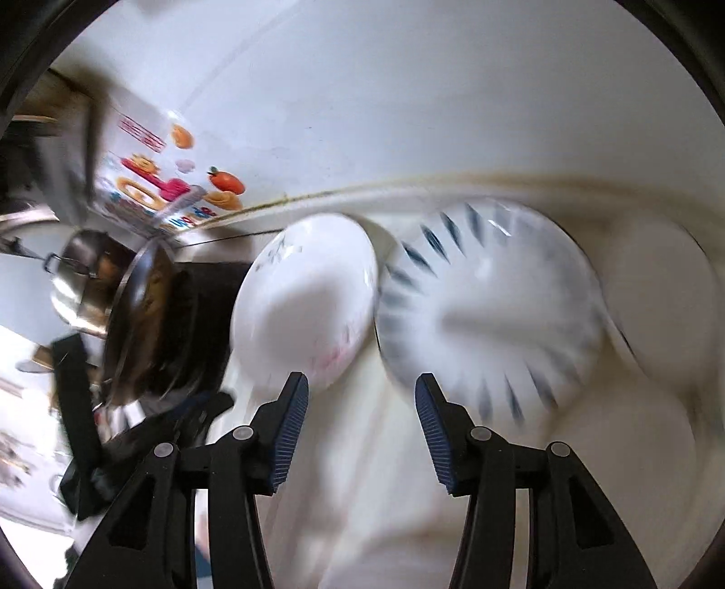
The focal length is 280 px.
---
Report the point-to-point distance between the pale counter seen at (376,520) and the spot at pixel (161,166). Approx. 0.534 m
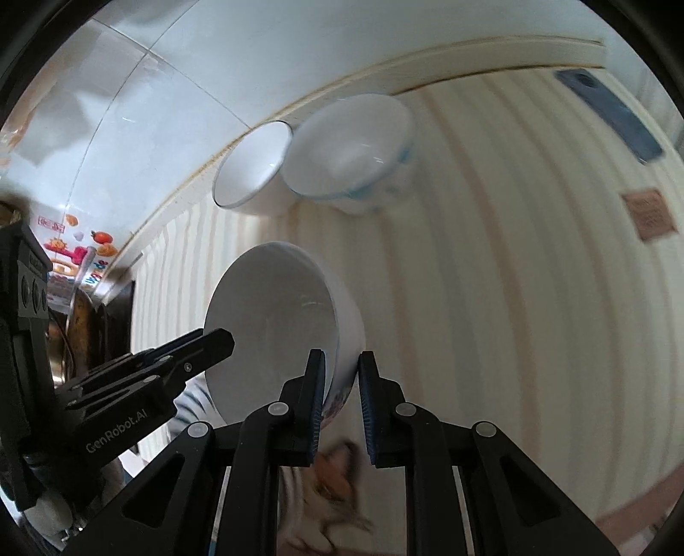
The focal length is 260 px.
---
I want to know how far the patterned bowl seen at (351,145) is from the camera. Approx. 0.234 m
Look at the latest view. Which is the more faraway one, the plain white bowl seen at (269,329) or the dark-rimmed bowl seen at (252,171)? The dark-rimmed bowl
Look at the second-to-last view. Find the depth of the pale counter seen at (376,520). Approx. 0.195 m
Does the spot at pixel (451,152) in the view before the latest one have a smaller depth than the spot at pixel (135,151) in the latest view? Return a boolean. True
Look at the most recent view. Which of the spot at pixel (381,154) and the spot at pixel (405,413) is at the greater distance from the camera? The spot at pixel (381,154)
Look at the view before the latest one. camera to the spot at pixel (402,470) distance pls Approx. 0.204 m
